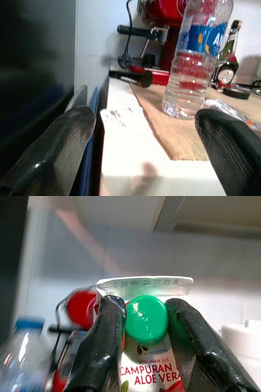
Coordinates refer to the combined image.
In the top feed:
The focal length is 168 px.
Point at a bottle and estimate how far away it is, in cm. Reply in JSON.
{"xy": [196, 60], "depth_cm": 23.2}
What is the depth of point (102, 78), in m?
0.707
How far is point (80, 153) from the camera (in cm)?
8.2
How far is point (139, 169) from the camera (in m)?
0.151
